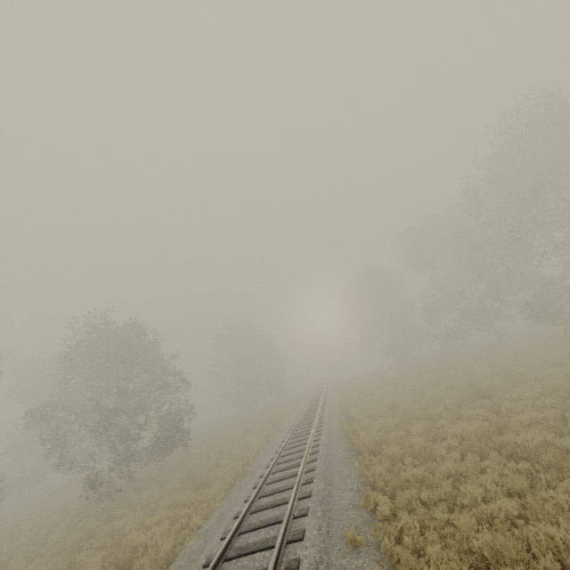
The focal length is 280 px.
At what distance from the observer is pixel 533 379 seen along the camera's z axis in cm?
1417

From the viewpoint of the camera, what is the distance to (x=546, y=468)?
22.2ft

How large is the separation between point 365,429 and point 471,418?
5.13m

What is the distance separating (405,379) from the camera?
27062 mm

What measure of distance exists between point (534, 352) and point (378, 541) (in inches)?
779

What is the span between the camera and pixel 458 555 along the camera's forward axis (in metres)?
5.12

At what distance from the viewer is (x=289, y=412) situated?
3184 cm

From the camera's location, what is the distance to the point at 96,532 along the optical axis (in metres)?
12.5

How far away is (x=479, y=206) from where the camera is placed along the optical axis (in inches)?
963

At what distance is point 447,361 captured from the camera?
104 ft

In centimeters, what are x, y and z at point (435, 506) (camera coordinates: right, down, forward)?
(381, 561, 723)

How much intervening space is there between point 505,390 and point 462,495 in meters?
9.50

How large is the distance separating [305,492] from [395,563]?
3.76 metres

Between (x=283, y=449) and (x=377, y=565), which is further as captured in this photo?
(x=283, y=449)

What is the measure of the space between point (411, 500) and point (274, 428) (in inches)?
649

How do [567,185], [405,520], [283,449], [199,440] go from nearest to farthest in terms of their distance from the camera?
[405,520] < [283,449] < [567,185] < [199,440]

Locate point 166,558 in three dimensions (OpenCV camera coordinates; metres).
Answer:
(-3.55, 8.24, 8.57)

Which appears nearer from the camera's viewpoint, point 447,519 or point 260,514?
point 447,519

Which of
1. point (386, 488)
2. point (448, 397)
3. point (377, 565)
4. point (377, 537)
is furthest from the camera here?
point (448, 397)

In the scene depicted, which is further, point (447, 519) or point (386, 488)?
point (386, 488)

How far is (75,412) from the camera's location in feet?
67.8
